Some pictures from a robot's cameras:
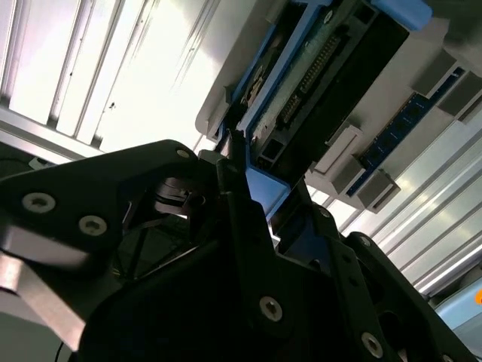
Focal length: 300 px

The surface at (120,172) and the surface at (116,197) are 11 mm apart.
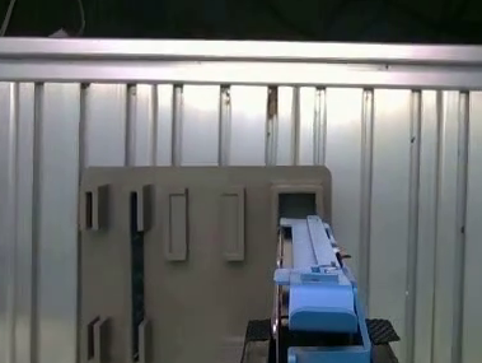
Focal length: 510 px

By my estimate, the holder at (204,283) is 425 mm from the camera.
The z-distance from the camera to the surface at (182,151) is 428 mm.
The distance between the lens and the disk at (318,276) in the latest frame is 158 mm.
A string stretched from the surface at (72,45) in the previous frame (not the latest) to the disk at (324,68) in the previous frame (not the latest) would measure 218 mm.
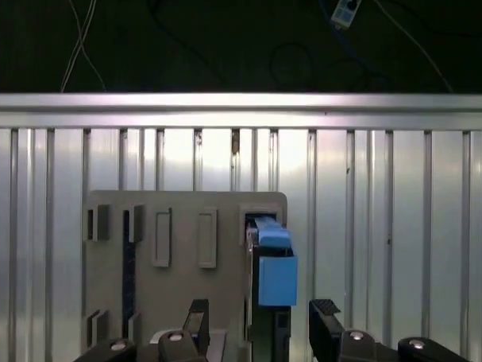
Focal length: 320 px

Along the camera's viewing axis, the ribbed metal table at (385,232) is 327 mm out.
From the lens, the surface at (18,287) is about 332 mm away.
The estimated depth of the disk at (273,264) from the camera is 168 mm.
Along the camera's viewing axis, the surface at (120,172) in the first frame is 84 mm out.
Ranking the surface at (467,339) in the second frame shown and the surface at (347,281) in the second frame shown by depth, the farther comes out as the surface at (467,339) in the second frame shown.
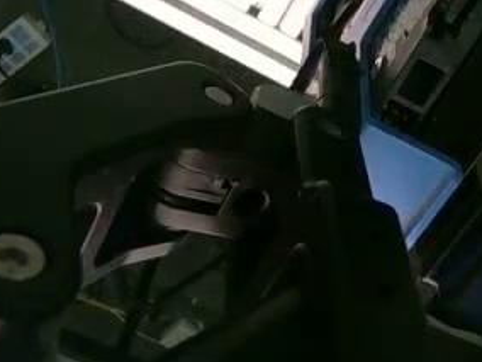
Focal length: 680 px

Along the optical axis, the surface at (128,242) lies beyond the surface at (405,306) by 27 mm.
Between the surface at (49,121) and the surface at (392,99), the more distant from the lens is the surface at (392,99).
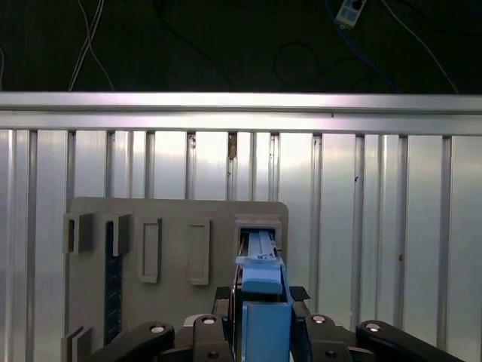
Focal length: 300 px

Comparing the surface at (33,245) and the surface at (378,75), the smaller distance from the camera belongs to the surface at (33,245).
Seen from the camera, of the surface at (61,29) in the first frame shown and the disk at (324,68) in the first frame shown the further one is the surface at (61,29) in the first frame shown.
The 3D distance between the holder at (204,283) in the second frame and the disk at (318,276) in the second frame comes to 277 mm.
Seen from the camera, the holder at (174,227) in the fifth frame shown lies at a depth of 278 mm.
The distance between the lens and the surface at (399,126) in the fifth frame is 276 mm.
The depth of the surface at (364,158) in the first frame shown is 280 mm.
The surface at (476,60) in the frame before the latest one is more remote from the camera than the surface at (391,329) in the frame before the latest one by 36 mm.
